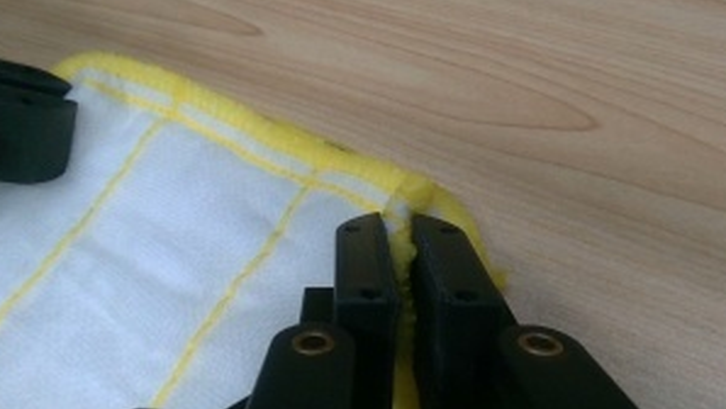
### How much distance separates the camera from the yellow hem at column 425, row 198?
The depth is 10.4 centimetres.

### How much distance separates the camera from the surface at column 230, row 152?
The depth is 12.2 centimetres.

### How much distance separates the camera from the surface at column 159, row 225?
The depth is 10.8 centimetres.

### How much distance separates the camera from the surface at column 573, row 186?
The depth is 12.1 centimetres.

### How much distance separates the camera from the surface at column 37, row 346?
The depth is 9.4 centimetres.

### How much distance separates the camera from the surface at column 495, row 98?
The depth is 13.7 centimetres.

